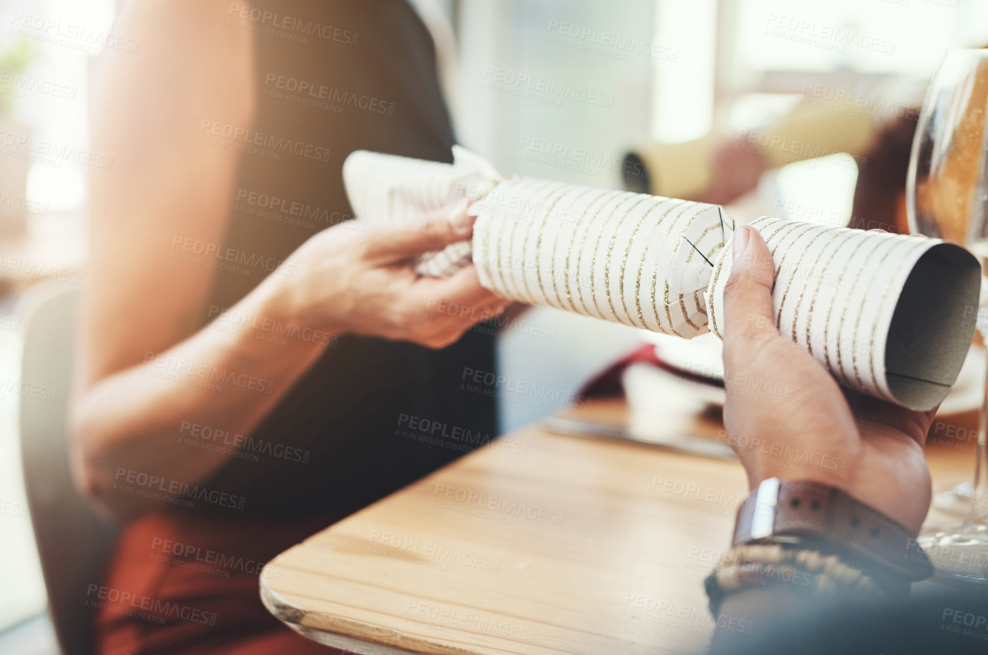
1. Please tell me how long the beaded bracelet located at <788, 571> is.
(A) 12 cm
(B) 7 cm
B
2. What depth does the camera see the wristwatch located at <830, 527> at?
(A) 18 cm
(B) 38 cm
B
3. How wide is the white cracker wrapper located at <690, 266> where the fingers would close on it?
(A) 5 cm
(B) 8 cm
A
